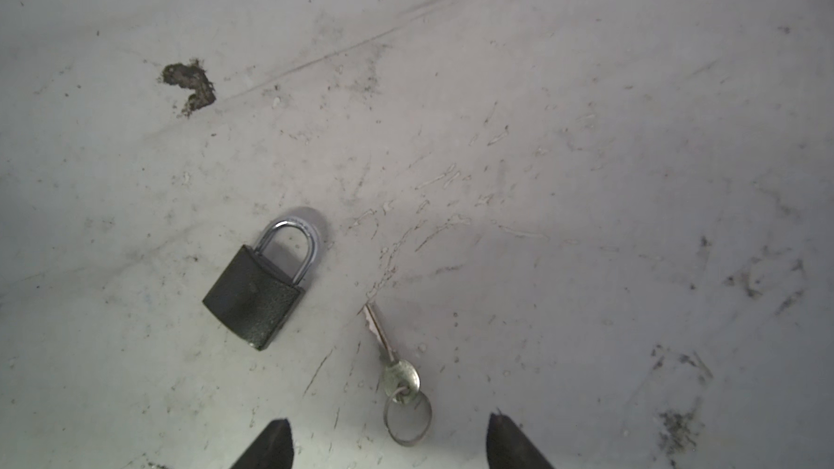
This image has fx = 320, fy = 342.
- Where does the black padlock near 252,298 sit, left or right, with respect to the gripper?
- left
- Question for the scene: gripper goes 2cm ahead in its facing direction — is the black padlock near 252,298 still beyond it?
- yes
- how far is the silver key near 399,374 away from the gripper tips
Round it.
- 4cm
